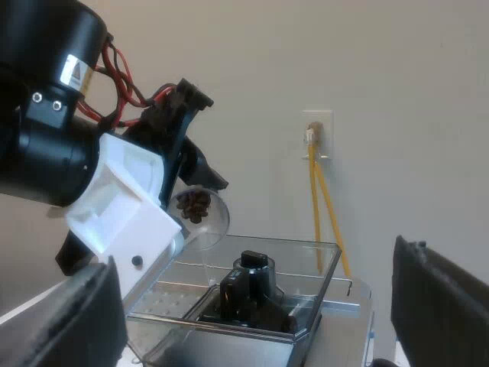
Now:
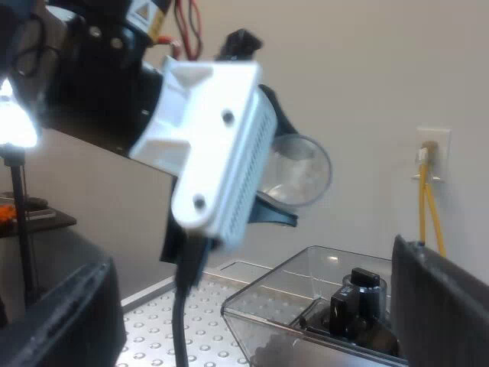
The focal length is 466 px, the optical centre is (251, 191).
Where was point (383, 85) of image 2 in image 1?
[267, 70]
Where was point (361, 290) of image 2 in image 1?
[251, 271]
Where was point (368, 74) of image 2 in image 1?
[253, 59]
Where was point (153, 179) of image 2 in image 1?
hidden
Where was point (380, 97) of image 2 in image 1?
[266, 82]
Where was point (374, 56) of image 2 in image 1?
[256, 42]
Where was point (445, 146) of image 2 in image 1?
[329, 125]
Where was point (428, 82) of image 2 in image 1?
[308, 65]
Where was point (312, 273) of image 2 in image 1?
[206, 261]
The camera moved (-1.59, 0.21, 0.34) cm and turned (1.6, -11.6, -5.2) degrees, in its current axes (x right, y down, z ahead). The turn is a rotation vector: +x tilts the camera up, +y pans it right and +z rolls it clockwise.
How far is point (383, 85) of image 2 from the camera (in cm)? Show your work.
Same point in image 1: (267, 70)
Lens distortion: small
Without the rotation = (267, 70) rotated by (-1.6, 11.6, 5.2) degrees = (374, 87)
Parallax in x = 374 - 383 = -9 px, too small to triangulate
Depth ≈ 105.2 cm
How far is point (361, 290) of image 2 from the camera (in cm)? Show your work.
Same point in image 1: (251, 271)
Lens distortion: small
Without the rotation = (251, 271) rotated by (-1.6, 11.6, 5.2) degrees = (339, 290)
Parallax in x = 339 - 361 = -22 px
Pixels from centre = 339 - 251 = 88 px
Depth = (focal length × move right - pixels from centre × move ahead) / parallax = (466 × (-1.59) - 88 × 0.34) / (-22) = (-740.94 - 29.92) / (-22) = -770.86 / (-22) = 35.0 cm
